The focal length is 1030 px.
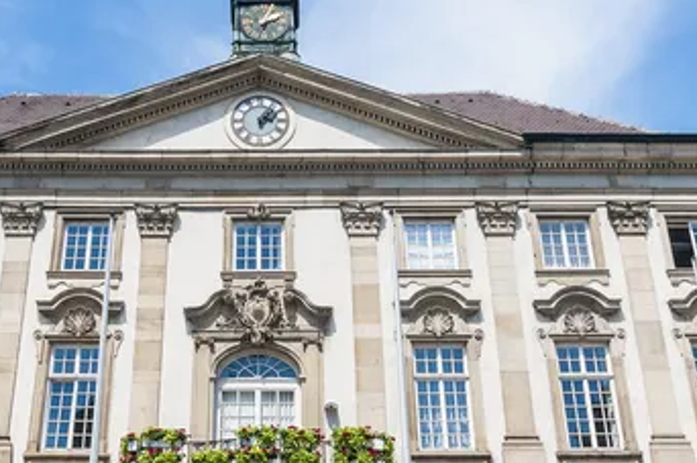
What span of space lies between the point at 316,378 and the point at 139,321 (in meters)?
4.78

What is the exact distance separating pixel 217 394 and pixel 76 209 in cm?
664

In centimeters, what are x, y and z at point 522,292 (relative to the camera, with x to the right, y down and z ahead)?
(453, 160, 2736)

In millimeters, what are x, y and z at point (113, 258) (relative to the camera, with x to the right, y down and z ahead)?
(-6263, 706, 26982)

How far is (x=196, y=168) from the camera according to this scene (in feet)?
93.2

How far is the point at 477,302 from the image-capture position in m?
27.0

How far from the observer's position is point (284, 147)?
2880 cm

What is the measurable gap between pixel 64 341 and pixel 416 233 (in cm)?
985

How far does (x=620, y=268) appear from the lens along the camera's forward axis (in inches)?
1100

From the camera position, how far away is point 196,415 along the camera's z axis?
986 inches

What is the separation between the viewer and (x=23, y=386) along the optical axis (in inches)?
990

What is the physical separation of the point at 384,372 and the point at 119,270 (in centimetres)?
742

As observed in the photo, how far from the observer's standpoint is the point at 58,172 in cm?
2815

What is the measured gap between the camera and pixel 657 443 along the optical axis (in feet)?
83.7

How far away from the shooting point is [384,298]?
26945mm

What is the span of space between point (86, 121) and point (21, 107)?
17.6 ft

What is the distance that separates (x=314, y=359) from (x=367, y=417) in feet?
6.44

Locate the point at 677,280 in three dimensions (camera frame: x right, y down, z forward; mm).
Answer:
(8585, 1279, 27772)
